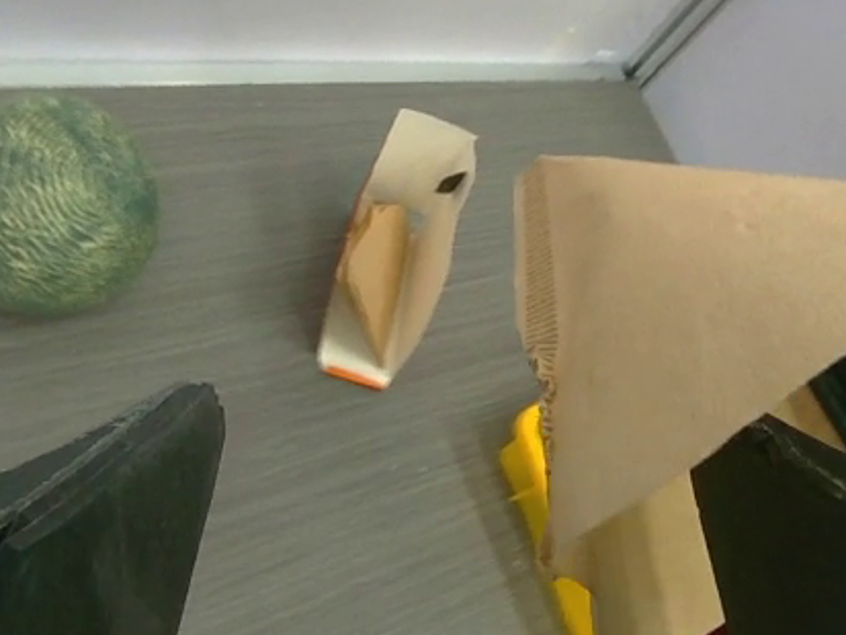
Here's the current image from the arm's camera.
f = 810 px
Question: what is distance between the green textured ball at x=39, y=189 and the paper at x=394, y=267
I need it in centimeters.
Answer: 23.4 cm.

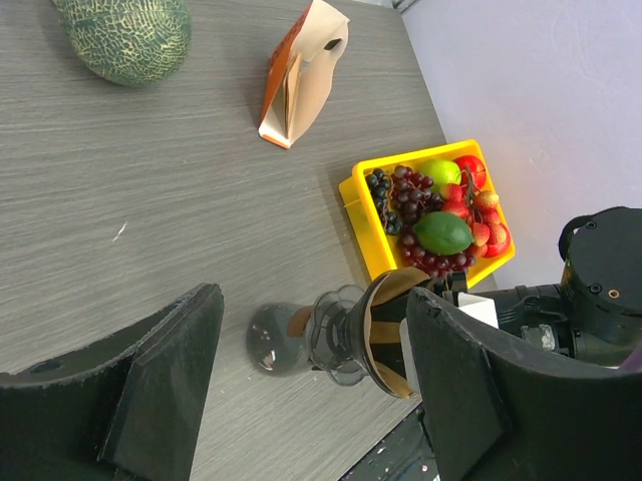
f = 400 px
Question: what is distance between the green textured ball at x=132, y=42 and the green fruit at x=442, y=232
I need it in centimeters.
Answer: 45.8 cm.

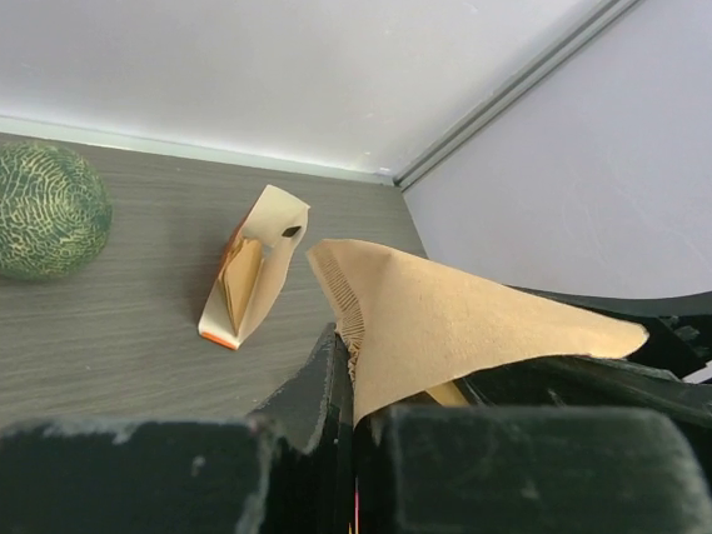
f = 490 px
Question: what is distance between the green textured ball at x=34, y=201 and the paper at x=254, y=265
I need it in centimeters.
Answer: 23.9 cm.

